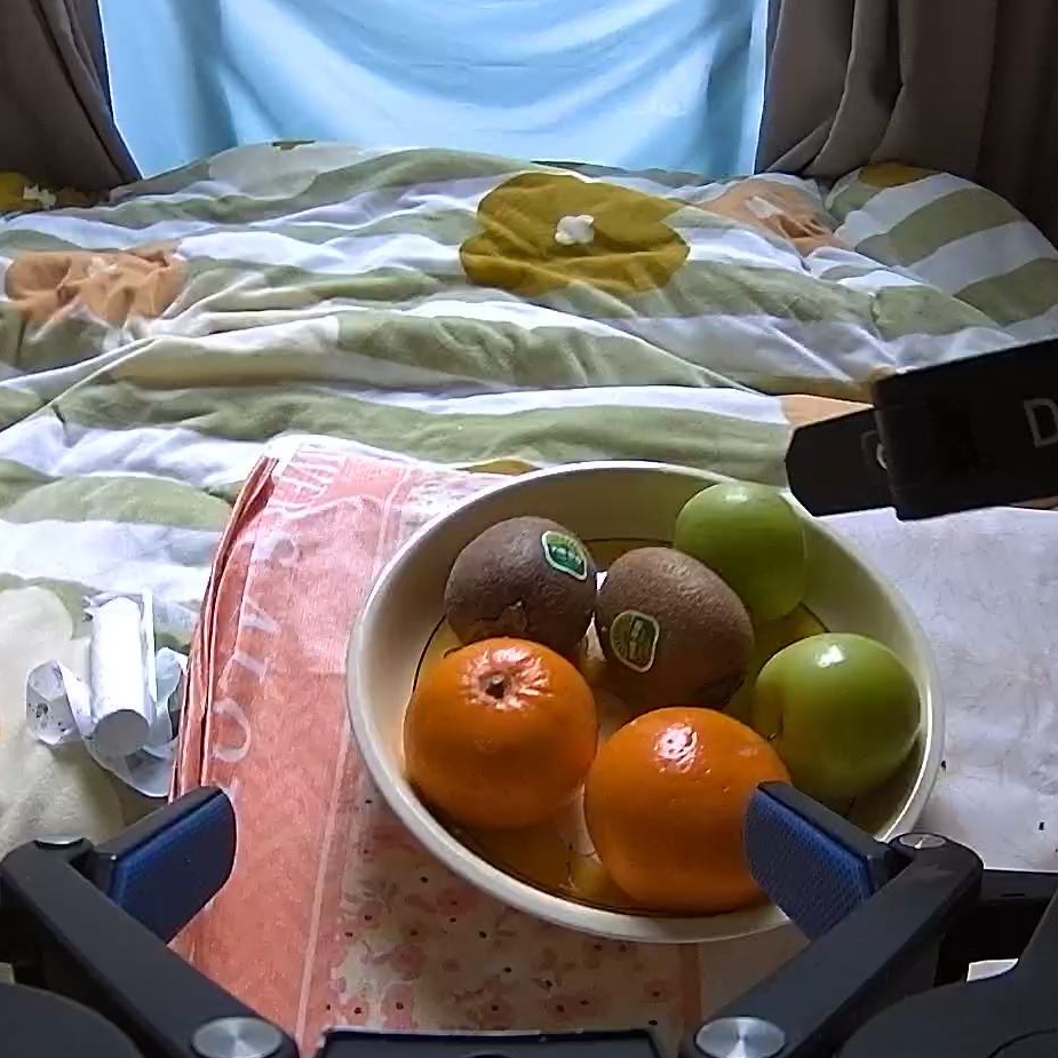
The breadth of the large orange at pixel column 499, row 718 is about 2.2 inches.
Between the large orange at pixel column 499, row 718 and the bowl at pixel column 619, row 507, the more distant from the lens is the bowl.
